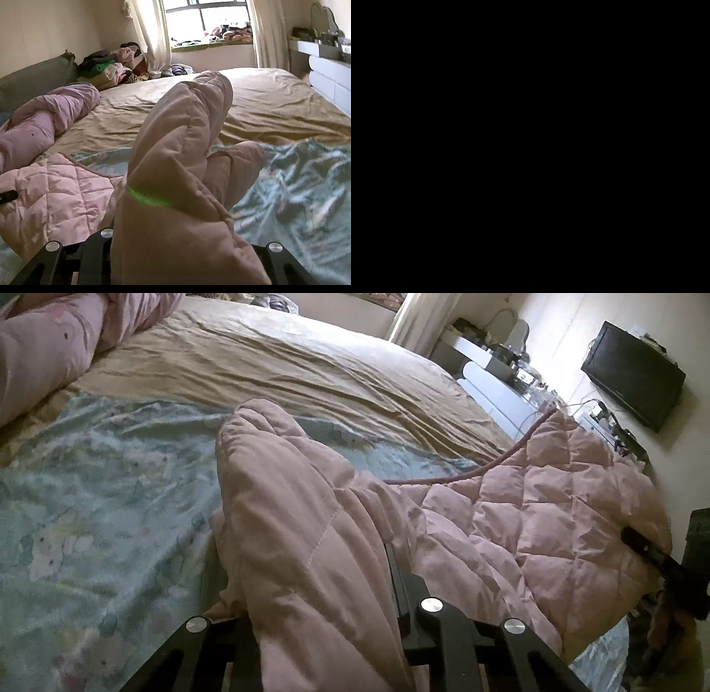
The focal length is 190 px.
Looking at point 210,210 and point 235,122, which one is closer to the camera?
point 210,210

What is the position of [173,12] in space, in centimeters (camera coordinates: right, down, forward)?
(0.0, -234.0, 271.9)

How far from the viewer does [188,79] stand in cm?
143.4

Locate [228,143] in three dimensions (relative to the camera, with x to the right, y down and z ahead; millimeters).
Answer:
(162, 3, 555)

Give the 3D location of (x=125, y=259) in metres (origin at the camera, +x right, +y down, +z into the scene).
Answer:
(-0.018, 0.044, 0.057)

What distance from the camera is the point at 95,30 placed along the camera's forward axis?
8.220ft

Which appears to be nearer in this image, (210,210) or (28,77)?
(210,210)

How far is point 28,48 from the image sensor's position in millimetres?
1376

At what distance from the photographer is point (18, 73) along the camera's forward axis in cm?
122.8

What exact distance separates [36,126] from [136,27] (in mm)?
2161

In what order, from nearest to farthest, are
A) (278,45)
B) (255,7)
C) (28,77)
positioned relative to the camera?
1. (28,77)
2. (255,7)
3. (278,45)

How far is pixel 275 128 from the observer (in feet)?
1.844

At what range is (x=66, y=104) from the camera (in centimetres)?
99.6

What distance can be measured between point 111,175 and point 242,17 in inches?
131.95

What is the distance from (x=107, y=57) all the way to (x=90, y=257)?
2276mm

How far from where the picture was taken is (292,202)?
303 mm

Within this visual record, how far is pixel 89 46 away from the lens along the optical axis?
2.397 meters

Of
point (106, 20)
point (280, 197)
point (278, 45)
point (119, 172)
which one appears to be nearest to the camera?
point (280, 197)

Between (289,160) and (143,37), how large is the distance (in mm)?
2584

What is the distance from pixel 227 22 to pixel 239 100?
243.4 cm

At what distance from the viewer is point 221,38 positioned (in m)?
2.419

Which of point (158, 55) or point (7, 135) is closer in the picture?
point (7, 135)

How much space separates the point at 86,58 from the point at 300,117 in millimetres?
2227
